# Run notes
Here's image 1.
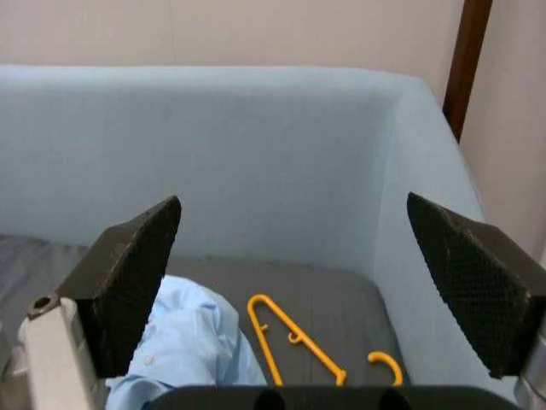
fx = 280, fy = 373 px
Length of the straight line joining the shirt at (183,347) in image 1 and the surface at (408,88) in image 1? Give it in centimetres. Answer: ~61.2cm.
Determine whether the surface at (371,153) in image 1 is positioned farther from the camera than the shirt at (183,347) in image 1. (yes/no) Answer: Yes.
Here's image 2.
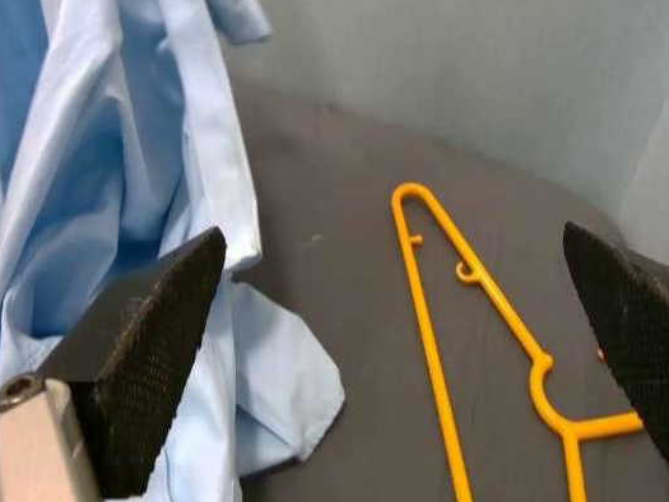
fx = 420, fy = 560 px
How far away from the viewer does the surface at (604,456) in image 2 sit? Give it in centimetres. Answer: ~31.5cm.
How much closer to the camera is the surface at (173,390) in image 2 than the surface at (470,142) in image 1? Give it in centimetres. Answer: 69.3cm.
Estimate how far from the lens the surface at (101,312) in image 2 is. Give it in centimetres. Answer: ~8.7cm.
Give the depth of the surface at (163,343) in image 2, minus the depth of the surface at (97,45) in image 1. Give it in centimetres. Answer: -72.6cm.
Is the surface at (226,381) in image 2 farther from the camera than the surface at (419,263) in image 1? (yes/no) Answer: No.
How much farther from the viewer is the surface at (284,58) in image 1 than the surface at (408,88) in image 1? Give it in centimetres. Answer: ~13.4cm.
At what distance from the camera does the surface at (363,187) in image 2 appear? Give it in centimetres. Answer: ~49.8cm.
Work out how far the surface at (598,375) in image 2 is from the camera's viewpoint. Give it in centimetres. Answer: ~35.8cm.
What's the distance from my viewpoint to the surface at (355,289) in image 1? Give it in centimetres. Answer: ~64.9cm.
